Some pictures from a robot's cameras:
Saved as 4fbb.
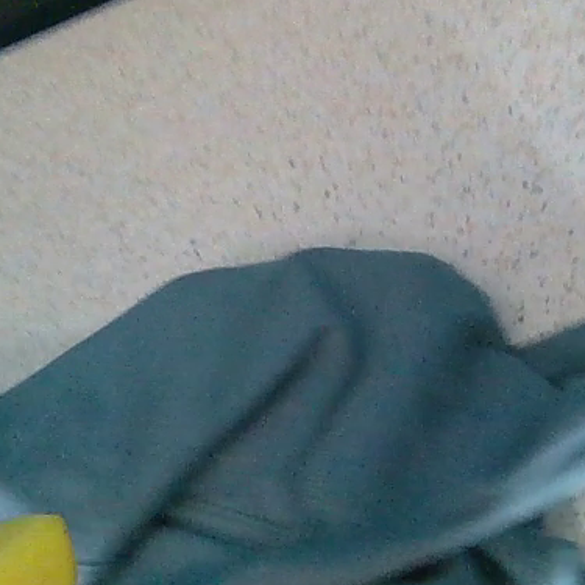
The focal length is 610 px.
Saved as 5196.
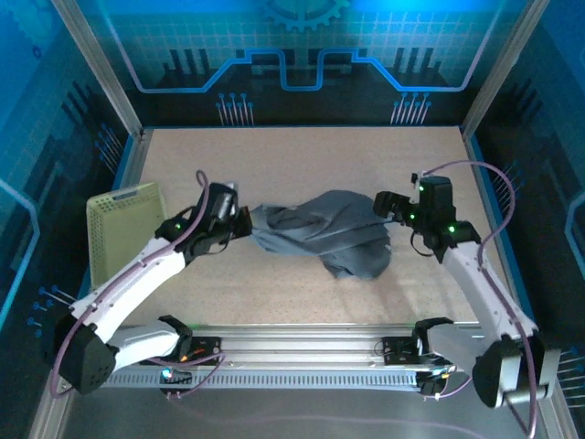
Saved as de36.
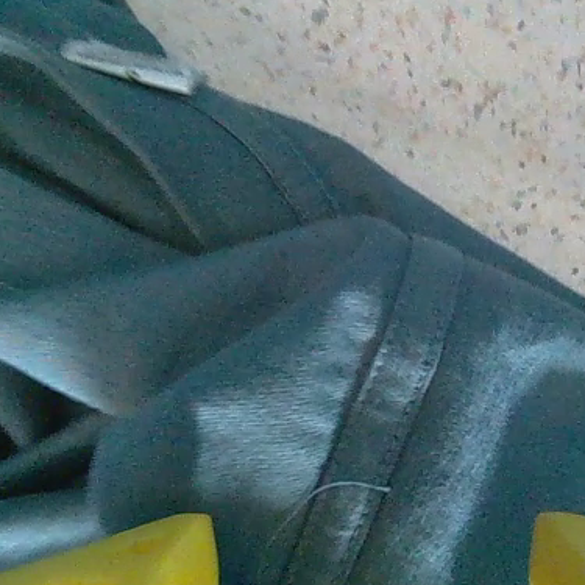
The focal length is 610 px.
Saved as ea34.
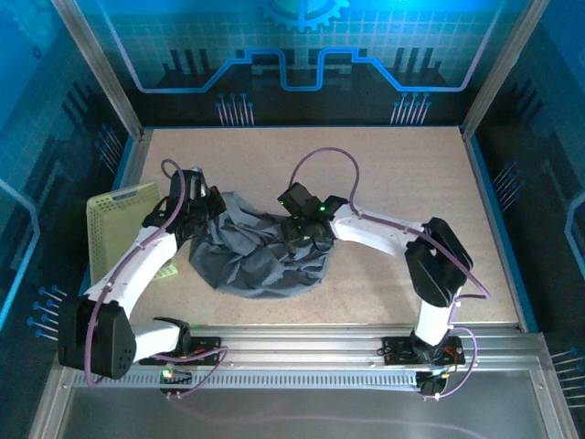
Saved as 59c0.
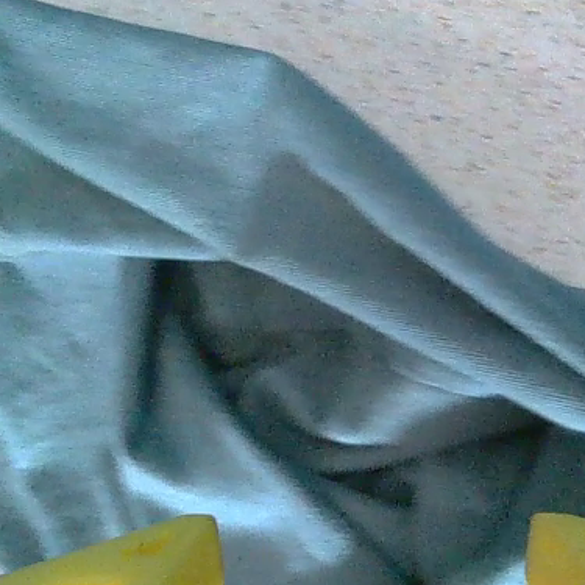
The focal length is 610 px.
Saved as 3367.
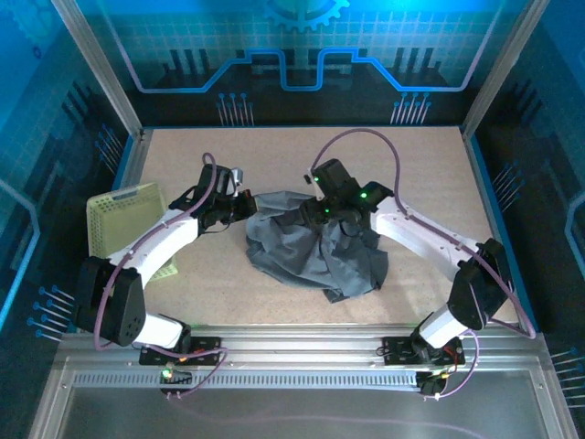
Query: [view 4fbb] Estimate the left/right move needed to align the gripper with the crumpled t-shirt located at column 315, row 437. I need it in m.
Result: The left/right displacement of the crumpled t-shirt located at column 315, row 437 relative to the tool tip is 0.024 m to the left.
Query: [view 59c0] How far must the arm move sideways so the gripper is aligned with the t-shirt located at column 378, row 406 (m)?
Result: In the left-right direction, the t-shirt located at column 378, row 406 is displaced from the claw by 0.002 m to the right.
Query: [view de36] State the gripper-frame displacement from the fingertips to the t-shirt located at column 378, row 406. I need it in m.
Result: Expressed in the hand's own frame, the displacement to the t-shirt located at column 378, row 406 is 0.001 m to the right, 0.013 m up and 0.019 m forward.
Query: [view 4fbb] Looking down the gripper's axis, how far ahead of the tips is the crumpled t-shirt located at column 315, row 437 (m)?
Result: The gripper's remaining advance to be level with the crumpled t-shirt located at column 315, row 437 is 0.159 m.
